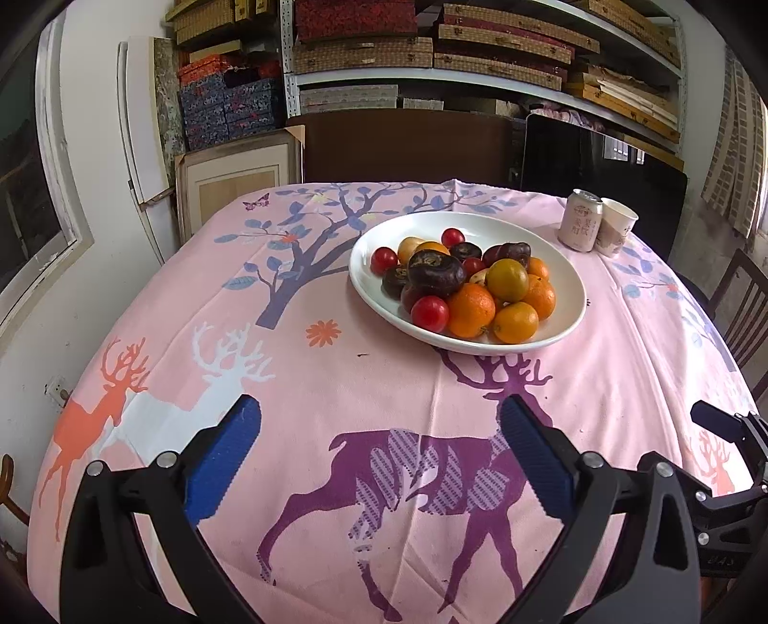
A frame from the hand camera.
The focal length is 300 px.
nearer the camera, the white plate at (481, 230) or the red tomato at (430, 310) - The red tomato.
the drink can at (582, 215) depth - 350 mm.
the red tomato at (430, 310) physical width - 28 mm.
